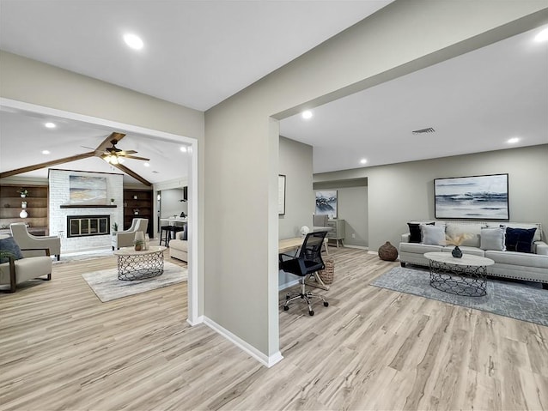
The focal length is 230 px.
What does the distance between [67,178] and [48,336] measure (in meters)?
6.86

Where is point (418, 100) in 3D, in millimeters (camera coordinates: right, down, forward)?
(1677, -1213, 2692)

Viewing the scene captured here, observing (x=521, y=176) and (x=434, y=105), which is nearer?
(x=434, y=105)

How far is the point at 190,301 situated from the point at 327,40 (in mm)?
2931

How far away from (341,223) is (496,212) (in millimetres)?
3958

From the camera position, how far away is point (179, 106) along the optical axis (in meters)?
2.69

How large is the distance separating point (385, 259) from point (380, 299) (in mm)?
2742

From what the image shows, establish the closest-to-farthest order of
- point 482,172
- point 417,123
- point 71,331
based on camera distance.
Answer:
1. point 71,331
2. point 417,123
3. point 482,172

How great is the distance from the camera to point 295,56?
1852mm

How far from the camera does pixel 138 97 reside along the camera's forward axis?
2.40m

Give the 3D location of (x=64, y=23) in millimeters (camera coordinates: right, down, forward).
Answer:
(-1386, -1205, 1537)

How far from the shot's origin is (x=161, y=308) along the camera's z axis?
3.19 meters

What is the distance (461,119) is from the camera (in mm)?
3259

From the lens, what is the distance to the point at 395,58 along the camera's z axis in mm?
1352

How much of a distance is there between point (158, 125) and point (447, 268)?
580 cm

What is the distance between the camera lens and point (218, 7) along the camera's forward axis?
4.64 feet

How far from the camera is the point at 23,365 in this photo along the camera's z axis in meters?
2.02

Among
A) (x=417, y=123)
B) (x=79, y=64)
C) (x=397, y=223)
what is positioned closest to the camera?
(x=79, y=64)

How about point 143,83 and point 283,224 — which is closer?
point 143,83

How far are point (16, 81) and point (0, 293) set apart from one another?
12.8 feet

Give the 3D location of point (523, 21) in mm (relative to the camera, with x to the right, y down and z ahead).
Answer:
(1116, -822, 1039)

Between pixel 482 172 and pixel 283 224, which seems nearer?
pixel 283 224

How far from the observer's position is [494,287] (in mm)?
3939
